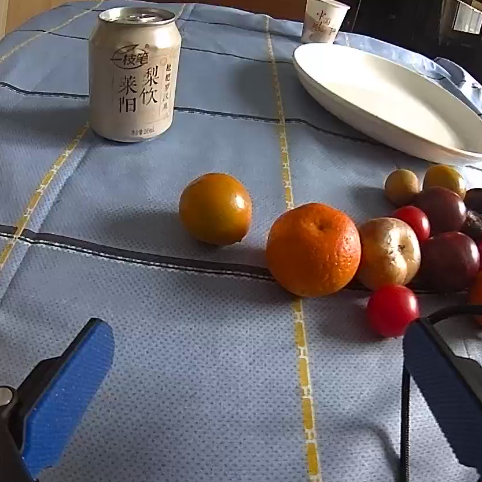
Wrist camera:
The big orange @ (312, 245) less wide than 22 millimeters?
1) Yes
2) No
=> 2
Who's farther from the camera here, the paper cup or the white oval plate?
1) the paper cup
2) the white oval plate
=> 1
what depth is the big orange @ (312, 245) at
1) 239 millimeters
2) 157 millimeters
=> 2
